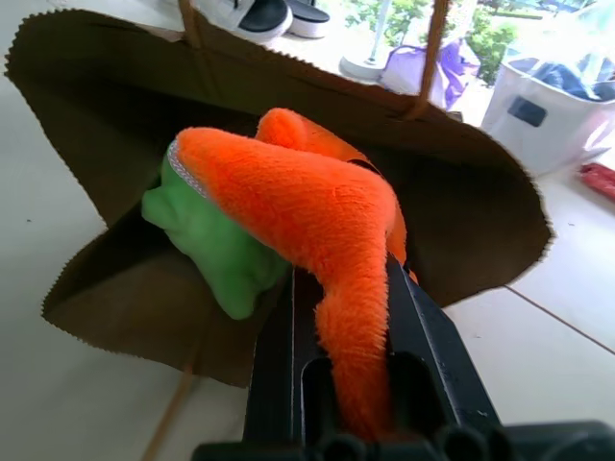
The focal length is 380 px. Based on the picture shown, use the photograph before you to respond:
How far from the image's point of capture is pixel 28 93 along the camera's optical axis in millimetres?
127

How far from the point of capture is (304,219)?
0.229 feet

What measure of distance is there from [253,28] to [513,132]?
36.2cm

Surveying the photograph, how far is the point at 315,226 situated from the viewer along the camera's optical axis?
69mm

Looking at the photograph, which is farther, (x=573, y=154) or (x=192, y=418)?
(x=573, y=154)

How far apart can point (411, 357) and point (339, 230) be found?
0.94 inches

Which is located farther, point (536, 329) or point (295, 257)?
point (536, 329)

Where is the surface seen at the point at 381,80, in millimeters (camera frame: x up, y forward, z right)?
(199, 503, 105)

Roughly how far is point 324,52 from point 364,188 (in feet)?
1.803

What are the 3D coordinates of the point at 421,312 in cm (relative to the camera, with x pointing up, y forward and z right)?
(-1.4, 6.5, 2.0)

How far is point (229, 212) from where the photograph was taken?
7.9cm

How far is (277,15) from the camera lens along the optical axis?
532 millimetres

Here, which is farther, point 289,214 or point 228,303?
point 228,303

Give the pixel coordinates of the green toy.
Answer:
(216, 250)

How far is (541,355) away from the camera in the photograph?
241 millimetres

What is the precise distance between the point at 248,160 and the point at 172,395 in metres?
0.144

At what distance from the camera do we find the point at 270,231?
0.244 feet

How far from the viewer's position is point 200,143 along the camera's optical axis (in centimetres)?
8.0
